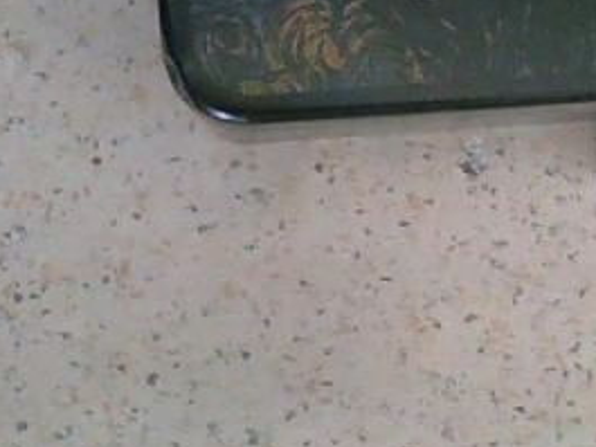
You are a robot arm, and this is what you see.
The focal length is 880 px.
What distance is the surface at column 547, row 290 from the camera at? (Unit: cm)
23.2cm
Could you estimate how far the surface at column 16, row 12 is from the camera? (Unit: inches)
8.8in
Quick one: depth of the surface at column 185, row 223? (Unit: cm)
22.7cm
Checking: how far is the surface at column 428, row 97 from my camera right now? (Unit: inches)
5.6in
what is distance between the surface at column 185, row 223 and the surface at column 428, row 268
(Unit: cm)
6.4cm
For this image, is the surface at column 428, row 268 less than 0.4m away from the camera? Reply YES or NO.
YES
